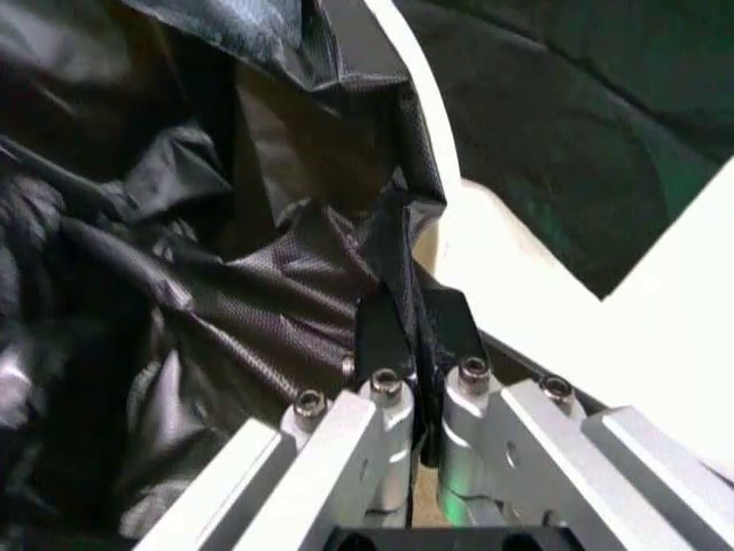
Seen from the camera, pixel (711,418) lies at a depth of 41.0cm.
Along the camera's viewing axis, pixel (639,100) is 26.6cm out.
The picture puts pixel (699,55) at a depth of 23.7cm.
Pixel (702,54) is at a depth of 23.6cm.
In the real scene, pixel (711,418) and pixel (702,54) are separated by 33.0cm, point to point.
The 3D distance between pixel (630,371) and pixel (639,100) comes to 25.5cm.
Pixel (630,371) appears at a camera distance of 42.0cm.
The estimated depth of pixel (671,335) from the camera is 37.6cm.
